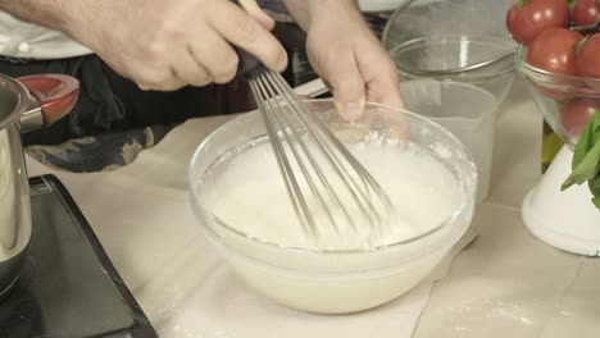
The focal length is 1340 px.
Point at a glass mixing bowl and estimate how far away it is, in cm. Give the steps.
Location: (333, 266)
Edges: (203, 225), (472, 213)
Span in the image = sqrt((472 - 203)^2 + (225 - 213)^2) = 269 px
Actual span ≈ 22.2 cm
Distance = focal length * actual span / span in the image = 1340 * 22.2 / 269 = 110.6 cm
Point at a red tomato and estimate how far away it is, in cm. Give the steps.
Location: (555, 62)
Edges: (553, 28), (559, 100)
Span in the image = sqrt((559 - 553)^2 + (100 - 28)^2) = 72 px
Actual span ≈ 6.4 cm
Distance = focal length * actual span / span in the image = 1340 * 6.4 / 72 = 119.1 cm
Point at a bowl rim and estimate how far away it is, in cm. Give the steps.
Location: (304, 250)
Edges: (191, 199), (476, 188)
Span in the image = sqrt((476 - 191)^2 + (199 - 188)^2) = 285 px
Actual span ≈ 24.3 cm
Distance = focal length * actual span / span in the image = 1340 * 24.3 / 285 = 114.3 cm
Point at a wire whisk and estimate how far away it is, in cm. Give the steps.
Location: (317, 165)
Edges: (240, 53), (373, 242)
Span in the image = sqrt((373 - 240)^2 + (242 - 53)^2) = 231 px
Actual span ≈ 20.2 cm
Distance = focal length * actual span / span in the image = 1340 * 20.2 / 231 = 117.2 cm
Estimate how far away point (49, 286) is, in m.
1.152
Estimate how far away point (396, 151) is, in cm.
126.0
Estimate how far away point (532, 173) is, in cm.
139.9
